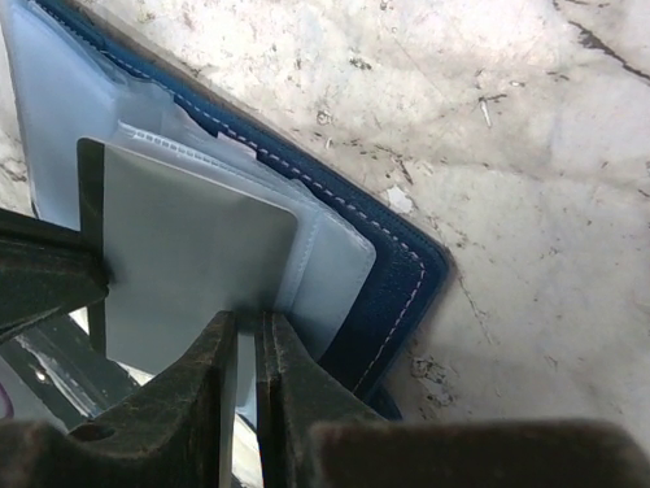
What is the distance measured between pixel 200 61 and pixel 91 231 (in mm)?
54

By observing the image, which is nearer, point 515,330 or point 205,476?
point 205,476

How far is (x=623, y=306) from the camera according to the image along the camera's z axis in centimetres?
9.5

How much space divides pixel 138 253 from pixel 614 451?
0.13 meters

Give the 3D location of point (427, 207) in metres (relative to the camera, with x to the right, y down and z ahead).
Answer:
(0.019, -0.007, 0.109)

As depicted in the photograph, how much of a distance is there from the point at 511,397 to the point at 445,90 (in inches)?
2.47

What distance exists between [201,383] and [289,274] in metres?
0.05

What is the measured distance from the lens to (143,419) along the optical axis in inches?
2.97

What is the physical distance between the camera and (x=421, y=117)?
102 mm

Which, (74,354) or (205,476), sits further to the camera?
(74,354)

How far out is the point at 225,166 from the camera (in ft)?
0.42

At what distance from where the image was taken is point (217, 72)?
0.425 feet

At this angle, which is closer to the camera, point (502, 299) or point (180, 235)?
point (502, 299)

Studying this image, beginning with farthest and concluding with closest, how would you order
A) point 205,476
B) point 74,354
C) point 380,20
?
point 74,354, point 380,20, point 205,476

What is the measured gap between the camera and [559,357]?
0.11 meters

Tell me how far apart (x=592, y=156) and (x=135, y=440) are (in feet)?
0.25

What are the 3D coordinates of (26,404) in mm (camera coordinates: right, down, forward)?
(-217, 117, 388)

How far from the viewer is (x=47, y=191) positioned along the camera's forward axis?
173mm

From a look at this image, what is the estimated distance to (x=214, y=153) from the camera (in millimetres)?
133

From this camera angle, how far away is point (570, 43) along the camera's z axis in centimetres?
8.3

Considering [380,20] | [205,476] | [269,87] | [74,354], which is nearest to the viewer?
[205,476]

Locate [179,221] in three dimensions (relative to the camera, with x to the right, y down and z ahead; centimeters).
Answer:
(-3.6, -0.6, 13.7)

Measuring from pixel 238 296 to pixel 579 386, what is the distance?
0.08 meters
